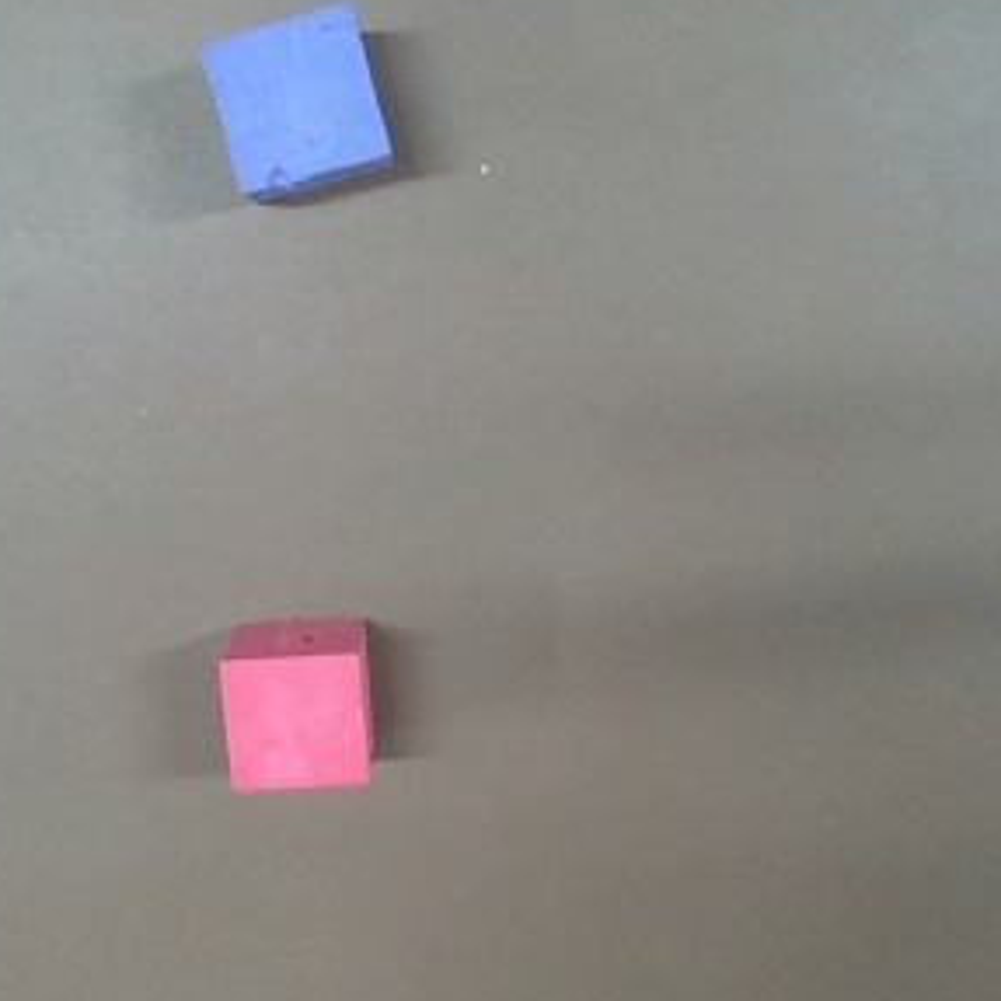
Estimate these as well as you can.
depth reading for the red-pink cube seen at 298,702 - 58 centimeters
the purple-blue cube seen at 298,102 aperture needed - 6 centimeters
